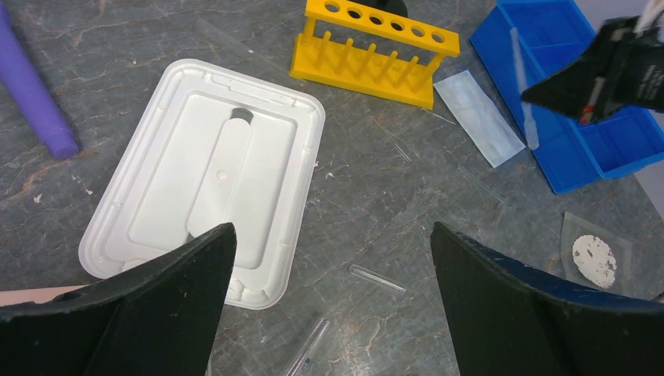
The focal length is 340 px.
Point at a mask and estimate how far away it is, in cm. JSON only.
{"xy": [478, 117], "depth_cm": 57.5}
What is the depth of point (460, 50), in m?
0.630
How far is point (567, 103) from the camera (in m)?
0.373
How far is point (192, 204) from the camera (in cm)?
40.1
